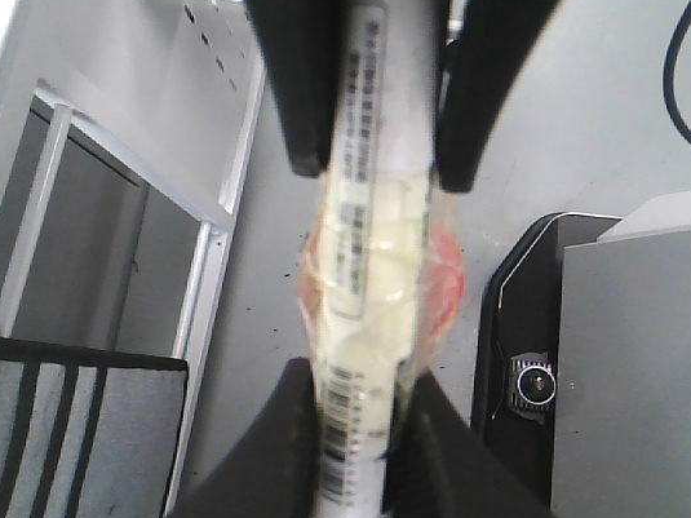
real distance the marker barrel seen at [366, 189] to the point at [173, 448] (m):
0.566
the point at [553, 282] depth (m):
0.858
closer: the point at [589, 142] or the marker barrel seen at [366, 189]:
marker barrel seen at [366, 189]
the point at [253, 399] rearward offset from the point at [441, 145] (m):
0.932
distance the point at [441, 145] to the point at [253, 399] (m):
0.974
